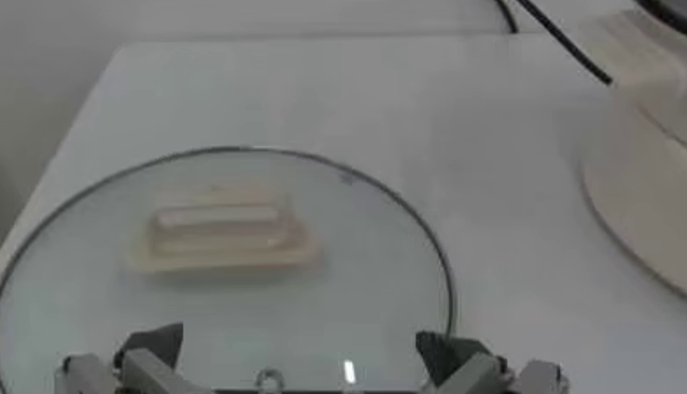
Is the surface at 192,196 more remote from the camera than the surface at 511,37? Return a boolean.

False

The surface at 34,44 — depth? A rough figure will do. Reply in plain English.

I'd say 63 centimeters.

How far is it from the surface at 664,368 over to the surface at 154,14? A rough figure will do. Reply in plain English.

approx 57 centimeters

